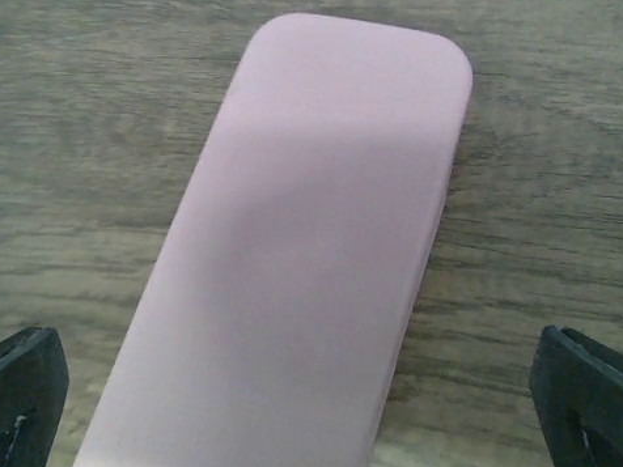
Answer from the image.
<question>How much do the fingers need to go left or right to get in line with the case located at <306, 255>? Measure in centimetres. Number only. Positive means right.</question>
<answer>0.2</answer>
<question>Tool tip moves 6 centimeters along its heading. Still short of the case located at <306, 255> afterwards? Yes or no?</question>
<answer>No.</answer>
